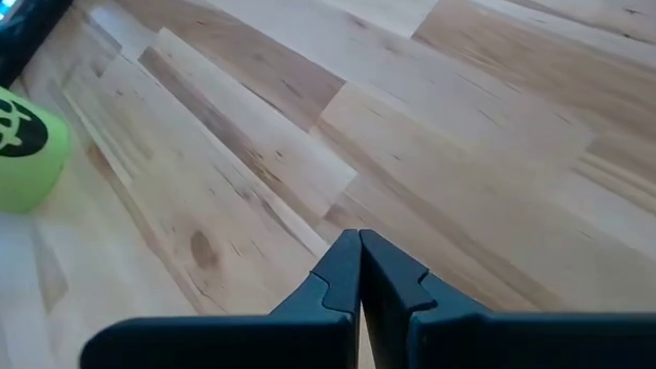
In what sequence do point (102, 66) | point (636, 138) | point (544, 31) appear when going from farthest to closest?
1. point (102, 66)
2. point (544, 31)
3. point (636, 138)

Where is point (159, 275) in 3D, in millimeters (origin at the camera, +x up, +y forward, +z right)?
(-67, 249, -123)

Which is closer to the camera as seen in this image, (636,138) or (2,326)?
(636,138)

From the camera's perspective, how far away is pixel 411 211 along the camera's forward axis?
0.185 m

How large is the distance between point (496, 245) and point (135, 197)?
273 mm

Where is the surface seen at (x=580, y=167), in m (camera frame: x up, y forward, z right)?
(0.008, 0.157, 0.118)

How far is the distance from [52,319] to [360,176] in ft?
0.949

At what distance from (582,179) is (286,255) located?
159mm

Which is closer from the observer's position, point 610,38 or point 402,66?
point 610,38

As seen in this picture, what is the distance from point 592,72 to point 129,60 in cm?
39.4

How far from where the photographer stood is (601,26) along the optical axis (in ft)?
0.558

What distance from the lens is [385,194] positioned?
0.193 metres

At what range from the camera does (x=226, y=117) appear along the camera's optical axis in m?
0.267

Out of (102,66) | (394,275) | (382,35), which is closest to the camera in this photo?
(394,275)

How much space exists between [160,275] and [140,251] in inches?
1.25

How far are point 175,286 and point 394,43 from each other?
22.2cm

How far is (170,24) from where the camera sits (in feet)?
1.119

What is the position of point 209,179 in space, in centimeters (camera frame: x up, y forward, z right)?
(0.4, 25.5, -8.8)

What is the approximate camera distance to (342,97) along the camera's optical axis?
8.89 inches

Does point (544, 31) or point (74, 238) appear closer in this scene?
point (544, 31)

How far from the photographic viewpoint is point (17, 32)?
1.455 ft

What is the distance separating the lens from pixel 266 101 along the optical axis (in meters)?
0.254

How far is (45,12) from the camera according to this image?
451 mm
